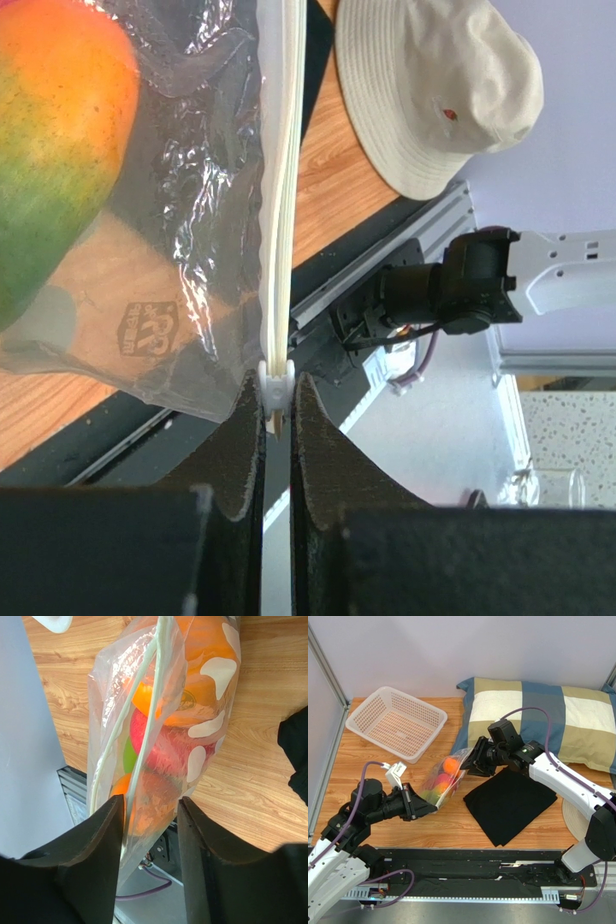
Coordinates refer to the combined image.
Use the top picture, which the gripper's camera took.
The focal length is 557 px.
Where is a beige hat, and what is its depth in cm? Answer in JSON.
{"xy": [436, 84], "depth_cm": 55.2}
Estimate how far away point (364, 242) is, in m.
0.590
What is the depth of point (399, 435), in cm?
61.9
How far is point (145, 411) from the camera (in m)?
0.369
